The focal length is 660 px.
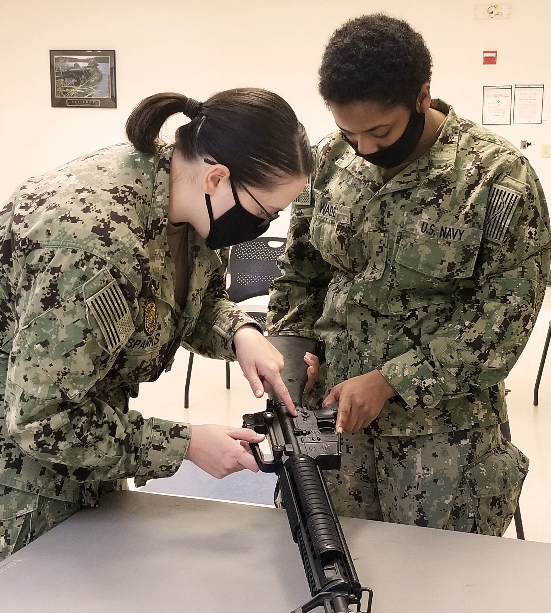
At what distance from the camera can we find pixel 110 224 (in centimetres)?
99

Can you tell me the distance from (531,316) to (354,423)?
1.40 ft

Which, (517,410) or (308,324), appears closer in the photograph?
(308,324)

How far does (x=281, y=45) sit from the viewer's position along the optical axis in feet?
20.1

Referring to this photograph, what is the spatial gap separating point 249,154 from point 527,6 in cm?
547

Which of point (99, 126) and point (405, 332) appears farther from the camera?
point (99, 126)

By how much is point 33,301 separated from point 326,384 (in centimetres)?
84

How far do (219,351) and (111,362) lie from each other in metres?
0.38

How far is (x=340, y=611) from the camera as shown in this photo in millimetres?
816

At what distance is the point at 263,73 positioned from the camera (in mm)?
6227

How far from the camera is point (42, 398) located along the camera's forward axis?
949 mm

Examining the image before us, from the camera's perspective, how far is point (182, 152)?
1.14 m

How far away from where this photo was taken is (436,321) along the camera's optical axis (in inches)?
56.3

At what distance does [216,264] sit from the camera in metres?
1.33

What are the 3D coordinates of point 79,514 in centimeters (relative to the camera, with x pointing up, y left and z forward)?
(-37, 35, 120)

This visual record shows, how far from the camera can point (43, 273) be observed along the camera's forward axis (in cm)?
94

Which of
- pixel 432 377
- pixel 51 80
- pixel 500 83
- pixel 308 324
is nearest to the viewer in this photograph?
pixel 432 377

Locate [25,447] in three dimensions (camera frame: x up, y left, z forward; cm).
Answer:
(-21, 37, 98)

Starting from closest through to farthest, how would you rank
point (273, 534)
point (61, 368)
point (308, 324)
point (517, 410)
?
1. point (61, 368)
2. point (273, 534)
3. point (308, 324)
4. point (517, 410)

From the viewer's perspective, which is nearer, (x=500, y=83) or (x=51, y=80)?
(x=500, y=83)

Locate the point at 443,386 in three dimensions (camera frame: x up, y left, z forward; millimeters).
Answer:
(-168, -352, 1392)

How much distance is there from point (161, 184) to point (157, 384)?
3277 mm

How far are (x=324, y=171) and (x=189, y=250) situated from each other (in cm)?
46
